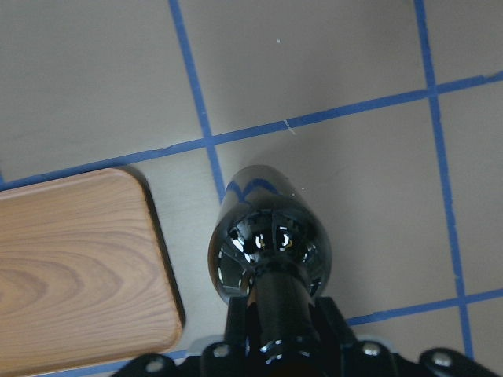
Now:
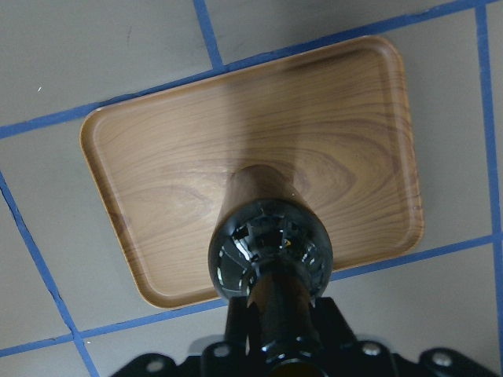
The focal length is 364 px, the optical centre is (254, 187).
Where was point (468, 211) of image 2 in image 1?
hidden
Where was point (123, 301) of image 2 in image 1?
out of view
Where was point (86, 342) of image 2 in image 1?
out of view
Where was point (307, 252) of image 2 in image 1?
moved
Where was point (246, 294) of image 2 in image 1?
moved
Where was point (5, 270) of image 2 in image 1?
out of view
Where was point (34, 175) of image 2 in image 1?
out of view
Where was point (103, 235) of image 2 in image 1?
out of view
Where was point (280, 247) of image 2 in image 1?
moved
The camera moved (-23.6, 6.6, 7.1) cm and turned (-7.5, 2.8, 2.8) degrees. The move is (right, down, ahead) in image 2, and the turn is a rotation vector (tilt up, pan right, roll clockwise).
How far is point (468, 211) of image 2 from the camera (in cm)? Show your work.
Same point in image 1: hidden, so can't triangulate
Depth by eye ≈ 37.9 cm
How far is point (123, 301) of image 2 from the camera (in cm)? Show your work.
Same point in image 1: out of view, so can't triangulate
Depth by eye ≈ 40.2 cm
